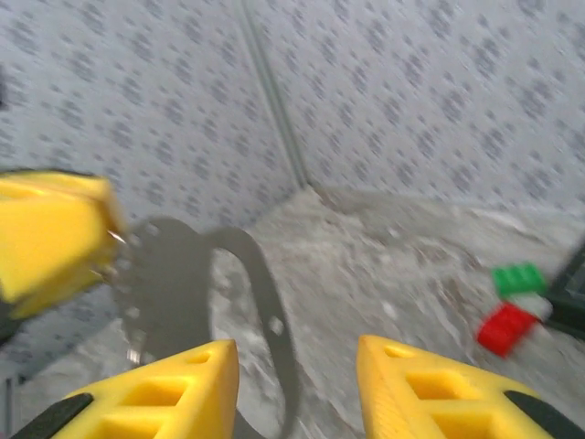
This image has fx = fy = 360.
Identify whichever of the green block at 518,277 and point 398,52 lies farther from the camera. point 398,52
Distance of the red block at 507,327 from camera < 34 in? Yes.
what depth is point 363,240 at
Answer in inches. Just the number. 24.6
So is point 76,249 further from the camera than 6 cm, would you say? Yes.
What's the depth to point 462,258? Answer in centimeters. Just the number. 50.3
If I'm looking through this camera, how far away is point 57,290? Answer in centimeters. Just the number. 13.0
